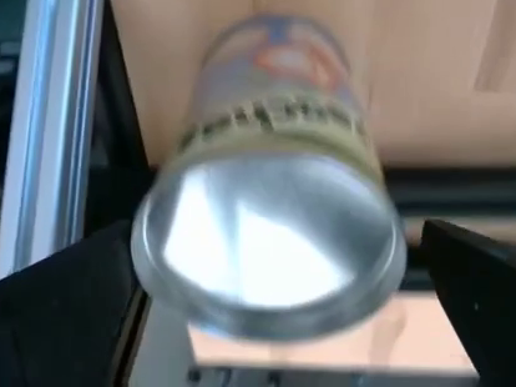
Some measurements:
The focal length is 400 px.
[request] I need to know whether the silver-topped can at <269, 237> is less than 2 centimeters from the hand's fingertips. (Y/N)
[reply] Y.
